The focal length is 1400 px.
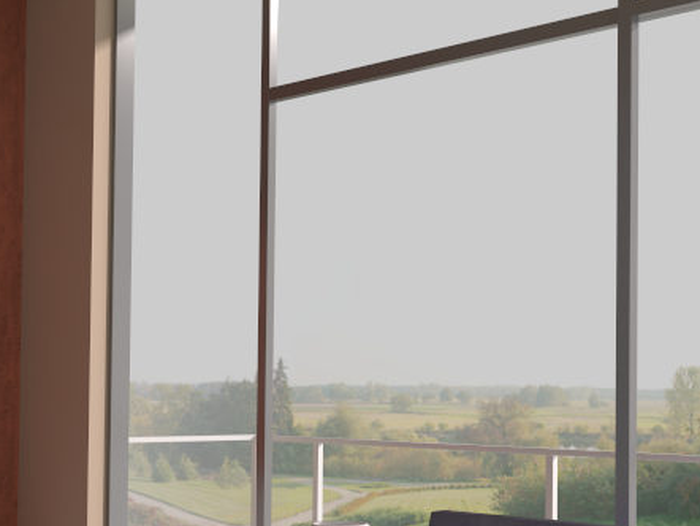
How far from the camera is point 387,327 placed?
22.9 metres

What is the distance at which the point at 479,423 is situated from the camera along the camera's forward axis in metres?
22.8

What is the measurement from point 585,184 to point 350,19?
4711 mm

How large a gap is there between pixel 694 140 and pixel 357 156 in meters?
5.66

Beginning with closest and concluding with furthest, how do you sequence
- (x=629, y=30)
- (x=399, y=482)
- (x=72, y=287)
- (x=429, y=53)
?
(x=629, y=30) < (x=429, y=53) < (x=72, y=287) < (x=399, y=482)

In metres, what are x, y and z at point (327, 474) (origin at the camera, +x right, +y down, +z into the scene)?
(-0.37, 3.43, 22.68)

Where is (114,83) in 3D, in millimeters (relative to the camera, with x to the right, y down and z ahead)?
(-987, -754, 6058)

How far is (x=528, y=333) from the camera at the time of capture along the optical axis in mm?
22987

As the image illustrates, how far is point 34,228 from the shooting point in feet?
20.7

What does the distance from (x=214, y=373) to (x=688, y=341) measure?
7.83m

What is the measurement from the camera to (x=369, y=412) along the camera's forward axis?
22790 millimetres

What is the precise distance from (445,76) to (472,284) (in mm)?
3450

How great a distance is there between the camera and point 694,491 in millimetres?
22851

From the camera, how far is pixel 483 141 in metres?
23.2

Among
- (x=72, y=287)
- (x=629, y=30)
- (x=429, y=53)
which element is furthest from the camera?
(x=72, y=287)

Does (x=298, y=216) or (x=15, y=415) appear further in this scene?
(x=298, y=216)

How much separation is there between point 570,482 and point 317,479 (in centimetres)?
1733

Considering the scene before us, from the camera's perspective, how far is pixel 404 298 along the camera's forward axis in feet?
75.4

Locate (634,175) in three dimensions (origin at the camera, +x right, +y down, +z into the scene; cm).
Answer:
(81, -25, 400)

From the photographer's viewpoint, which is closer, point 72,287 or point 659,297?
point 72,287

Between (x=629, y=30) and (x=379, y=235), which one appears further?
(x=379, y=235)

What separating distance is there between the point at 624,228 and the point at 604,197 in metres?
19.6

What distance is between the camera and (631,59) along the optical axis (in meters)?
4.02
